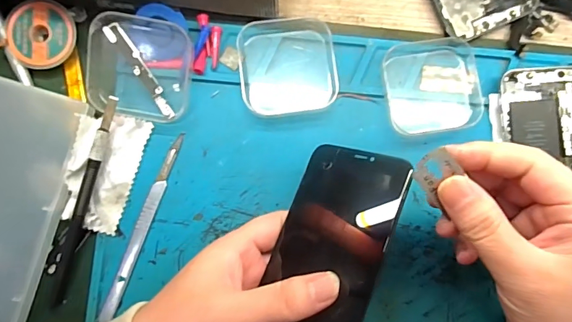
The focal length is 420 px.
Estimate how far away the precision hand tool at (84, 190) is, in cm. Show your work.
Edge pixels: (113, 97), (53, 307)
Actual span across the line of sight: about 13.9 cm
Span in the image = sqrt((113 - 53)^2 + (307 - 97)^2) = 218 px
Depth = focal length * actual span / span in the image = 420 * 13.9 / 218 = 26.8 cm
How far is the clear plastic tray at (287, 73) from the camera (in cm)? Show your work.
Edge pixels: (238, 68), (337, 68)
Actual span across the line of sight: about 6.7 cm
Span in the image = 337 - 238 = 99 px
Depth = focal length * actual span / span in the image = 420 * 6.7 / 99 = 28.4 cm
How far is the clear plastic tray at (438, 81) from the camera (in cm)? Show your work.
Edge pixels: (383, 87), (480, 87)
Actual span across the line of sight: about 6.7 cm
Span in the image = 480 - 383 = 97 px
Depth = focal length * actual span / span in the image = 420 * 6.7 / 97 = 29.0 cm
